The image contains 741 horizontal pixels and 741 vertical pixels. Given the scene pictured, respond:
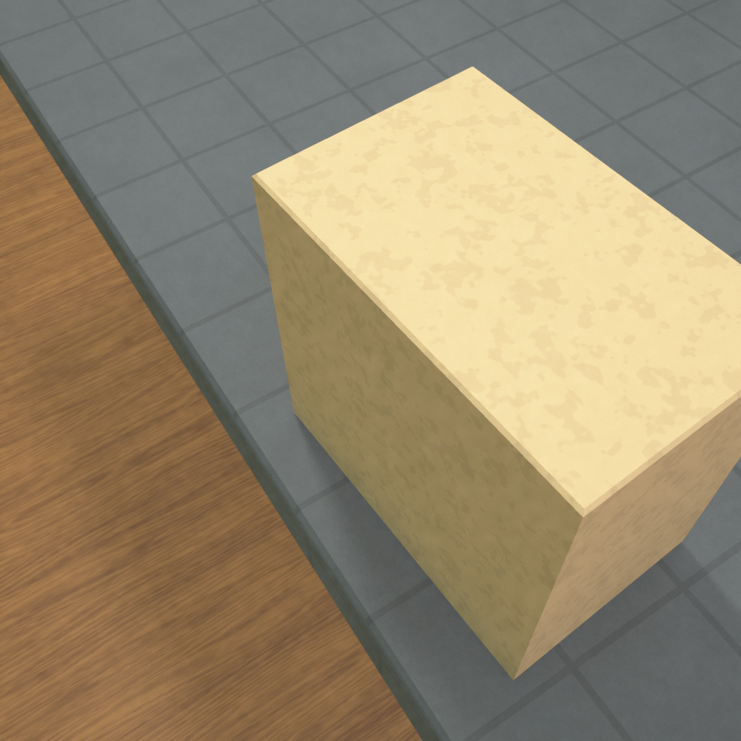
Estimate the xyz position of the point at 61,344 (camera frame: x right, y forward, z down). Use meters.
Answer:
(-0.484, 1.322, -0.041)

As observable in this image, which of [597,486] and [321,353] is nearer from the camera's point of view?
[597,486]

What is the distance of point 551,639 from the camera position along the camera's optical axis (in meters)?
0.203

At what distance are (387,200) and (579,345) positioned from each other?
0.167ft

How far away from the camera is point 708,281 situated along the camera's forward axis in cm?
16.0

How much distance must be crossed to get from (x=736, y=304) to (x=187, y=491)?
1.078 m

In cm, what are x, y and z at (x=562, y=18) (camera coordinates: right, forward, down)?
(8.5, 37.4, -15.6)

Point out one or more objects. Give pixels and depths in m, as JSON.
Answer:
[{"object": "box", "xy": [504, 353], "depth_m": 0.151}]

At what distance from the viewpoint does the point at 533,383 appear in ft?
0.484

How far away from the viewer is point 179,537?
1.130 m

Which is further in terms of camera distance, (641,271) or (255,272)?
(255,272)

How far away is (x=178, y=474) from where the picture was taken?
3.886 ft

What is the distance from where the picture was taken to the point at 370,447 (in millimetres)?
210

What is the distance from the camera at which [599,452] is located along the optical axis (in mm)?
139

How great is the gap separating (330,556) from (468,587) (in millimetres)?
46

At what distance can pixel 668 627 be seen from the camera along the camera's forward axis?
21.8 centimetres

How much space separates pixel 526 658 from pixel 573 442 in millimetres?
81

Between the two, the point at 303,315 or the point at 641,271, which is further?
the point at 303,315
